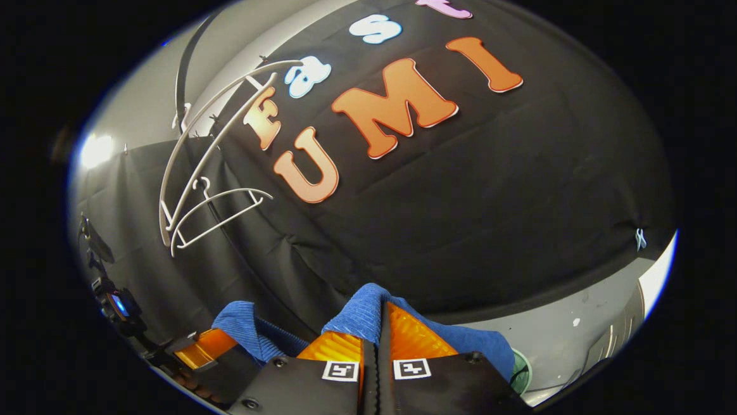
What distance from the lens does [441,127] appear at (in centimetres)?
59.3

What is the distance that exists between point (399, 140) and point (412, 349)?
0.677 m

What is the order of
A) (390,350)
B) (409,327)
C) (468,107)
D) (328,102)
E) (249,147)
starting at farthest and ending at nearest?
(249,147), (328,102), (468,107), (409,327), (390,350)

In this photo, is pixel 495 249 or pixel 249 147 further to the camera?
pixel 249 147

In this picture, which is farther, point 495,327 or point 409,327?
point 495,327

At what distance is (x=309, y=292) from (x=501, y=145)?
43.07 inches

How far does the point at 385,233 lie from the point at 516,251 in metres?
0.581

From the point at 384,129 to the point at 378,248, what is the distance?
1.843 ft

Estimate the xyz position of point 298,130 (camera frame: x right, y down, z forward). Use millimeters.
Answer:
(-292, -369, 759)

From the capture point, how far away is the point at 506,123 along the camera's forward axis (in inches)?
19.80

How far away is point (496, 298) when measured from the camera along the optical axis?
2.590ft

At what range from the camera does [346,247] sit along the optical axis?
939 millimetres

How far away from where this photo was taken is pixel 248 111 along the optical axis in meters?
0.815

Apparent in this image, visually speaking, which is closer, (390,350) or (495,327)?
(390,350)

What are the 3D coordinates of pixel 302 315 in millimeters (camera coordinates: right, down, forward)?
(-364, 658, 911)

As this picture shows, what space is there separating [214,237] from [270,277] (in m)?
0.386

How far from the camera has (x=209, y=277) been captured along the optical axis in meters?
0.736

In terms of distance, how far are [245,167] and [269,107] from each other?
14.18 inches

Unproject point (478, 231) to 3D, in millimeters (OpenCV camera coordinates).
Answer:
(422, 101, 694)

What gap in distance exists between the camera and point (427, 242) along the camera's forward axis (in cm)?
78.3

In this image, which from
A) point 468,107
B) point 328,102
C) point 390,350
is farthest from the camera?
point 328,102

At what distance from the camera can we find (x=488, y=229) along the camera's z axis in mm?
675

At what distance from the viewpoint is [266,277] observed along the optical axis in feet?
2.847
